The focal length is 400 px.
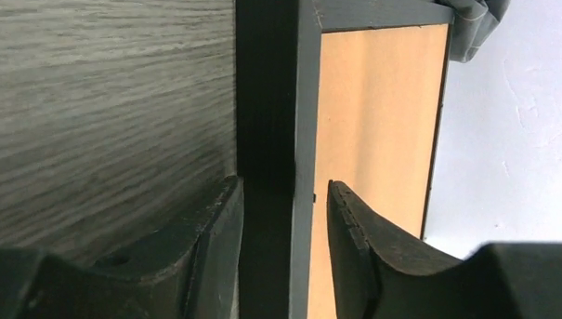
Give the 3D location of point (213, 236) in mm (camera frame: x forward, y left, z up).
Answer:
(93, 15, -17)

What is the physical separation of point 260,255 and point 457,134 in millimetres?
674

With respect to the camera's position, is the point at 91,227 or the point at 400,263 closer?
the point at 400,263

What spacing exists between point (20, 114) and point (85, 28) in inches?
0.95

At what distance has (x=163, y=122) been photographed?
0.389ft

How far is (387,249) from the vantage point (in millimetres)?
80

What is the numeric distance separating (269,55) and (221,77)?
1.9 cm

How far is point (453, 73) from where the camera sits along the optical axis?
711mm

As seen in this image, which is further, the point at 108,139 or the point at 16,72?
the point at 108,139

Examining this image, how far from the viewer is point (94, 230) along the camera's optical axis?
0.104m

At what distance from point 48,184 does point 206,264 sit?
0.040m

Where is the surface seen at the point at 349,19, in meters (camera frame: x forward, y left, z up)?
(0.183, -0.032, 0.065)

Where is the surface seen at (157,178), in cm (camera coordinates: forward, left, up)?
(12.1, 3.7, -0.5)

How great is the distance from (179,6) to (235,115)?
0.047 metres

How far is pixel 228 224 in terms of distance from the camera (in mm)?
113

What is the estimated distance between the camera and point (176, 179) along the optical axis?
0.128 m

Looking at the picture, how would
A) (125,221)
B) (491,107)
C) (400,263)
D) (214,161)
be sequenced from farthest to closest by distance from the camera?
(491,107) > (214,161) > (125,221) > (400,263)

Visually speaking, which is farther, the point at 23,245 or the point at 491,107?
the point at 491,107

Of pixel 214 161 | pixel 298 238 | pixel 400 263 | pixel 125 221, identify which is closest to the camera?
pixel 400 263

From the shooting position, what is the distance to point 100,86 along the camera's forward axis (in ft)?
0.320

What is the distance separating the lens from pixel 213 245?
0.303 ft

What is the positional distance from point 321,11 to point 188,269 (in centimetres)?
11.2

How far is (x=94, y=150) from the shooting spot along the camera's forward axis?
10.0 centimetres
